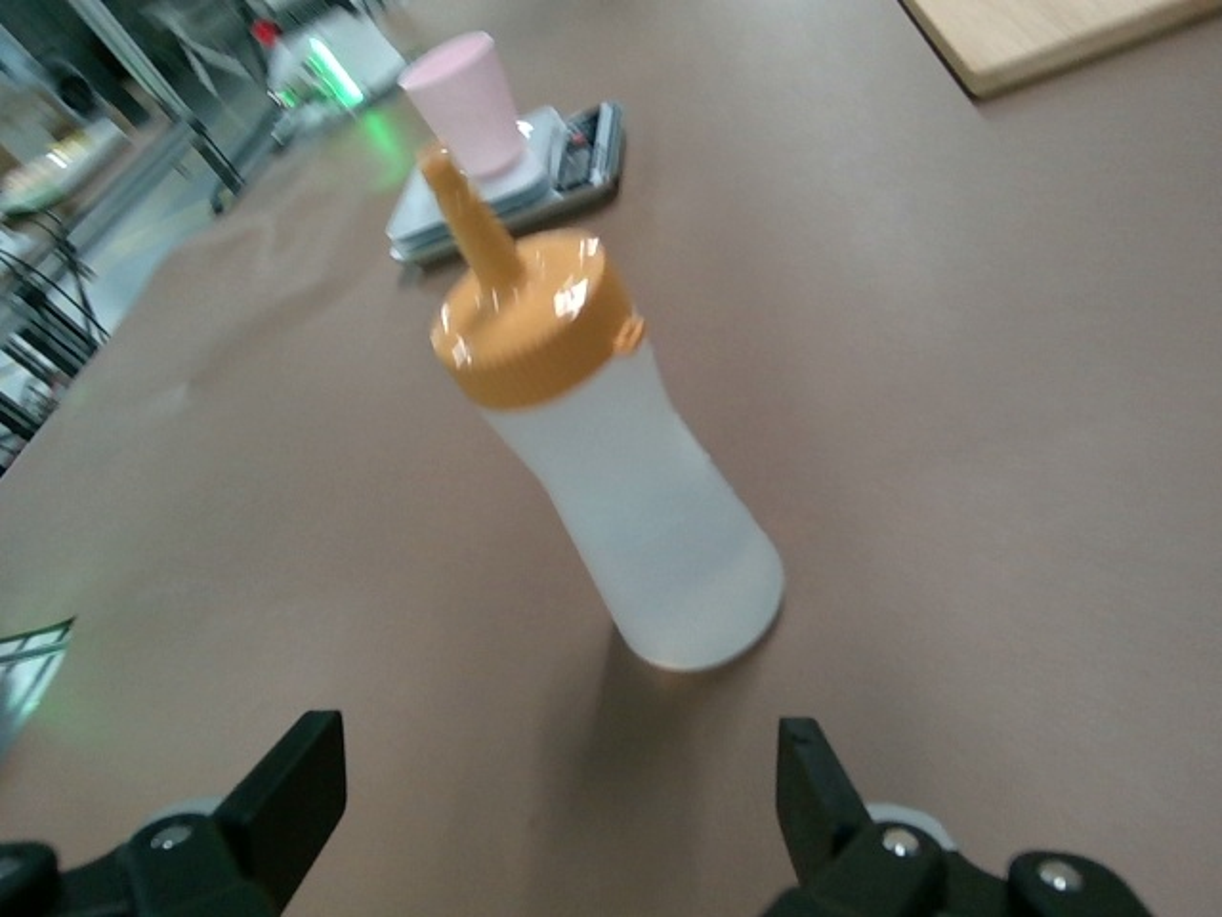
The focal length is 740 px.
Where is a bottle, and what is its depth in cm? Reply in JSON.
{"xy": [541, 335], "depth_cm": 17.7}
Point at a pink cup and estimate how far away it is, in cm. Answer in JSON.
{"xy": [455, 85], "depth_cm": 53.2}
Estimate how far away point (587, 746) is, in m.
0.28
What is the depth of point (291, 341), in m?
0.63
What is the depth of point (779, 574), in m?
0.28
